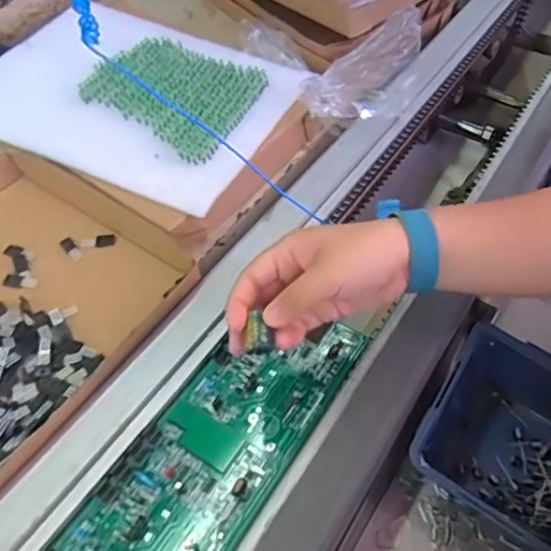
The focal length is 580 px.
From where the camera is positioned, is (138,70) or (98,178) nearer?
(98,178)

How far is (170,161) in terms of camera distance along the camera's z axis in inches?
21.45

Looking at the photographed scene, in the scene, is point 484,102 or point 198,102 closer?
point 198,102

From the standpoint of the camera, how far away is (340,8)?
586mm

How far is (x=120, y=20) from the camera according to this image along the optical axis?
66.2 cm

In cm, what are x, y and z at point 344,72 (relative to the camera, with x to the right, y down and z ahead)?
(7.7, -22.9, 62.5)

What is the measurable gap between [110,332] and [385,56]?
37.9cm

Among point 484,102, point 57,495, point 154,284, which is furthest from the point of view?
point 484,102

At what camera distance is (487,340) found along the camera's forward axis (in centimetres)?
43.2

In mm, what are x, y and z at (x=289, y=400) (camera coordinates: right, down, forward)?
(12, 88, 436)

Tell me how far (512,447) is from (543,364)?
0.07m

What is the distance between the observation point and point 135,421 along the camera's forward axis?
440 mm

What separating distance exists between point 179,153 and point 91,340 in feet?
0.59

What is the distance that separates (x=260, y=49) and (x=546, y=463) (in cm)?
49.6

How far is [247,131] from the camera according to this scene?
0.58 meters

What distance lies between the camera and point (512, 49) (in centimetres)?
81.9

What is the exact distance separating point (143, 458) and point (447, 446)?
21.7 centimetres

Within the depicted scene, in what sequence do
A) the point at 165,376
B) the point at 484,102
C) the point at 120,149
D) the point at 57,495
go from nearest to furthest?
the point at 57,495
the point at 165,376
the point at 120,149
the point at 484,102

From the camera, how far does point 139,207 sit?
53.0cm

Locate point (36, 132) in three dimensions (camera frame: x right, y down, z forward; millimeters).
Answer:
(-222, -138, 574)

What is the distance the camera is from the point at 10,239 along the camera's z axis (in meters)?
0.55

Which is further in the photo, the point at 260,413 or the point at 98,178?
the point at 98,178

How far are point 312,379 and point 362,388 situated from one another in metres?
0.04
